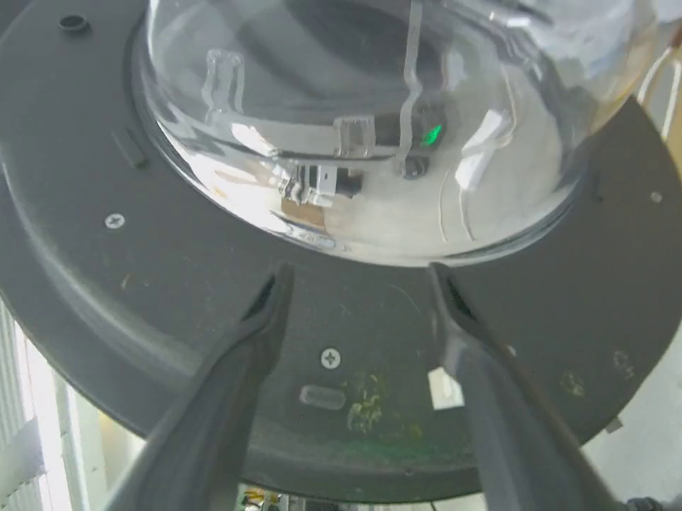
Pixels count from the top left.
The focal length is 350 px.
(1) How far do you reckon pixel (367, 355) is from the door near (75, 249), in millimetres?
Solution: 128 mm
(2) At what distance from the camera does pixel (367, 355) appear, in millimetres?
Solution: 142 mm
(3) What is the depth value of pixel (138, 225), in millimetres?
Solution: 154 mm
(4) Pixel (3, 72) or pixel (440, 410): which one is nearer the camera?
Solution: Pixel (440, 410)
(5) In the actual world, pixel (205, 279) is how far from pixel (313, 477), in millimetres?
Solution: 87 mm
